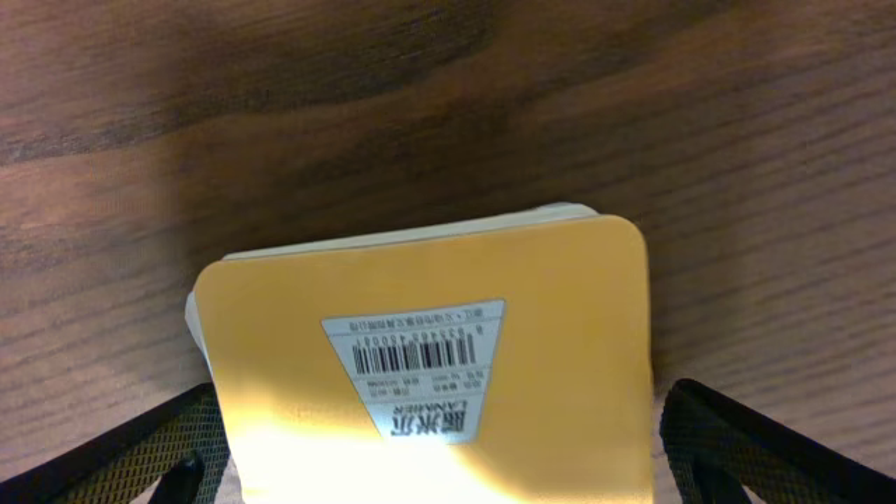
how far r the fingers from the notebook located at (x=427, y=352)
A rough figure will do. 2 cm.
